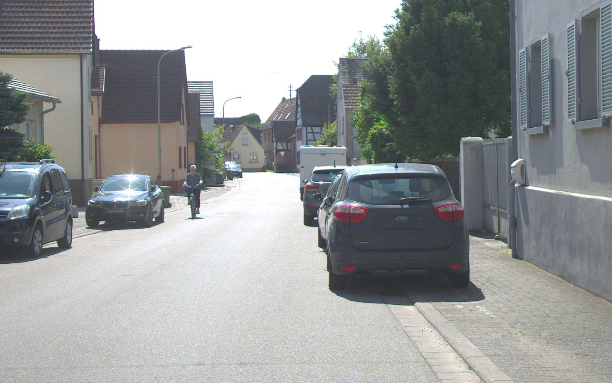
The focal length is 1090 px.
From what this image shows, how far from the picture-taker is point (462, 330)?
10.4 meters

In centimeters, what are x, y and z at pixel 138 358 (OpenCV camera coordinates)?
(-133, 136, 880)

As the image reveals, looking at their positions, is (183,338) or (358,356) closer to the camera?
(358,356)

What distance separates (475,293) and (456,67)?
14.3m

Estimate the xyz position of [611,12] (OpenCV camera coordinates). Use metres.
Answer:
(3.28, -1.85, 11.63)

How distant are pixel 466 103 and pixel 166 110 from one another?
141ft

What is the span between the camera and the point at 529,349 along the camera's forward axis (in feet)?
30.4

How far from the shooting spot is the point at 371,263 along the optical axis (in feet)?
43.7

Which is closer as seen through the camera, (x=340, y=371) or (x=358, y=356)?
(x=340, y=371)

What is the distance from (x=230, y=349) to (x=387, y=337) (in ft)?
5.52

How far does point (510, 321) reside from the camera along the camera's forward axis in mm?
10817

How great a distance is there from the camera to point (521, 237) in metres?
17.1

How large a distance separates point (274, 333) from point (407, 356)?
62.2 inches

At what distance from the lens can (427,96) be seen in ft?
88.9

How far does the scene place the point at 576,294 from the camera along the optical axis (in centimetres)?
1244

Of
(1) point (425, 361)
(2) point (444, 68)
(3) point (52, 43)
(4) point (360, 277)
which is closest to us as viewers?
(1) point (425, 361)

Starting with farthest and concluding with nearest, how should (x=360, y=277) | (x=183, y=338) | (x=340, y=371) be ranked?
(x=360, y=277) > (x=183, y=338) > (x=340, y=371)

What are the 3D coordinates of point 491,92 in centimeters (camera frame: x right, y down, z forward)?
(441, -223, 2568)

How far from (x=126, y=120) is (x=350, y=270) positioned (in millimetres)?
54407

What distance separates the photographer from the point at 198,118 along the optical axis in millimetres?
73394

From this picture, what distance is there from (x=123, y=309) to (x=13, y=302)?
65.3 inches

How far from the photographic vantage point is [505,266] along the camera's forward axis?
1613cm

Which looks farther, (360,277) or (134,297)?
(360,277)
